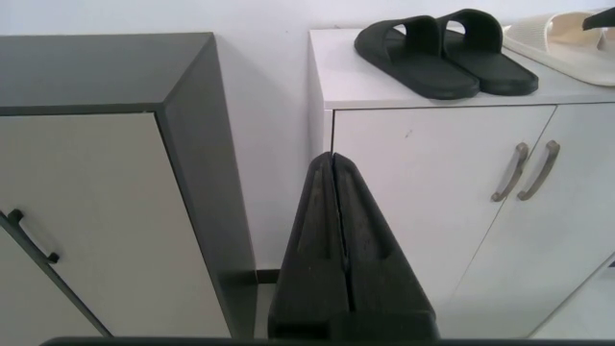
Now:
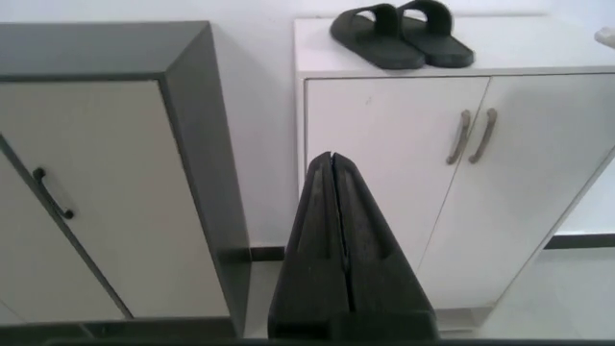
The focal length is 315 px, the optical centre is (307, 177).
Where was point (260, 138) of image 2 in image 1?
[269, 159]
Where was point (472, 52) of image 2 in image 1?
[535, 76]
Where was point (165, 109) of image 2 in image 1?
[164, 144]
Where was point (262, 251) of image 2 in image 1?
[270, 273]
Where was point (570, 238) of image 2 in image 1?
hidden
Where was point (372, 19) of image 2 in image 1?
[403, 32]
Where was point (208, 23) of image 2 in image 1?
[211, 35]
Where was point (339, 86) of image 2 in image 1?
[374, 117]
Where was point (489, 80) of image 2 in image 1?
[554, 109]
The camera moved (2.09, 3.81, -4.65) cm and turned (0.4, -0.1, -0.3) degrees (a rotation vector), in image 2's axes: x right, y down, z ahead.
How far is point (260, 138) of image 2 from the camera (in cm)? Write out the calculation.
Match in image 1: (269, 159)
Lens distortion: small
Without the rotation = (269, 159) rotated by (-0.4, 0.1, 0.3) degrees = (270, 161)
Disparity in y = 161 - 138 = 23 px
Pixels from centre = 161 - 177 = -16 px
Depth = (focal length × move down - pixels from centre × move ahead) / disparity = (315 × 3.81 - (-16) × (-4.65)) / 23 = (1200.15 - 74.4) / 23 = 1125.75 / 23 = 48.9 cm
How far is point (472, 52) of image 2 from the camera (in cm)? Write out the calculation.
Match in image 1: (535, 76)
Lens distortion: small
Without the rotation = (535, 76) rotated by (-0.4, 0.1, 0.3) degrees = (536, 79)
Disparity in x = 536 - 472 = 64 px
Pixels from centre = 536 - 307 = 229 px
Depth = (focal length × move right - pixels from centre × move ahead) / disparity = (315 × 2.09 - 229 × (-4.65)) / 64 = (658.35 - (-1064.85)) / 64 = 1723.2 / 64 = 26.9 cm
